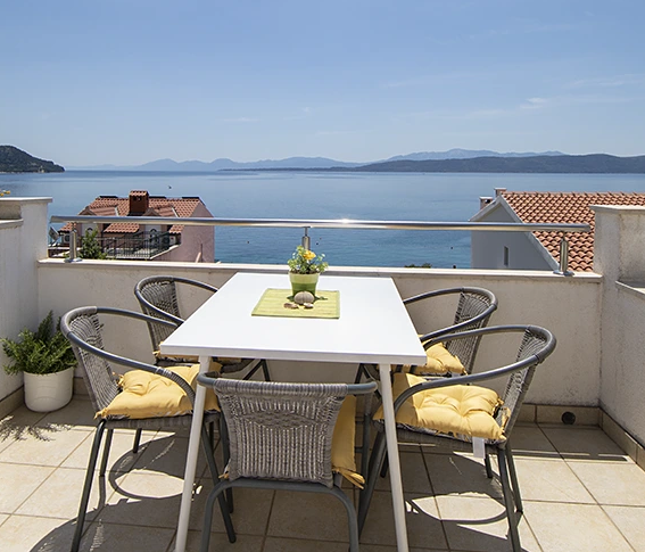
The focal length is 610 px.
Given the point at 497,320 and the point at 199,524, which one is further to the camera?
the point at 497,320

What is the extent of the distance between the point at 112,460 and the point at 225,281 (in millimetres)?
1189

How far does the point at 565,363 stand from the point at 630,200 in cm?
856

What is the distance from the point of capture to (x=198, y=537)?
6.95ft

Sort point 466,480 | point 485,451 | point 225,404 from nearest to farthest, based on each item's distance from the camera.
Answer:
1. point 225,404
2. point 485,451
3. point 466,480

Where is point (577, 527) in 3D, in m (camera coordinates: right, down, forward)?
(0.95, 0.94, 2.28)

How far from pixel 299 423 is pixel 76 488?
135 cm

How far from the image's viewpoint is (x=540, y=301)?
11.0 feet

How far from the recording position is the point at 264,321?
2.27 metres

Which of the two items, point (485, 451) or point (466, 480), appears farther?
point (466, 480)

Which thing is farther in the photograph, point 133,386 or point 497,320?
point 497,320

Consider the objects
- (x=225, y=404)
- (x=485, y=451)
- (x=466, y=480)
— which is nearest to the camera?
(x=225, y=404)

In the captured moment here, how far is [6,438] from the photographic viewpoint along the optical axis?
2923 mm

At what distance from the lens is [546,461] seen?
286cm

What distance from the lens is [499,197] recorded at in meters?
13.9

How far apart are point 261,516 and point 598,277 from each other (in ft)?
7.24

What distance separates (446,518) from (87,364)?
1.47 metres

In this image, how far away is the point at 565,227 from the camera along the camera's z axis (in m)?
3.34

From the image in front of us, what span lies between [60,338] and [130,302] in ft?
1.43

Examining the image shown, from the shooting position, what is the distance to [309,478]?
5.57 ft

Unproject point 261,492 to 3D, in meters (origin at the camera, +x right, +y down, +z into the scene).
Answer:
(-0.26, 0.91, 2.50)

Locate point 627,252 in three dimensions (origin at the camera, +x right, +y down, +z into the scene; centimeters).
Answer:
(155, -12, 319)

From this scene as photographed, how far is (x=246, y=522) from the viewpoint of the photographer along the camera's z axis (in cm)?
224
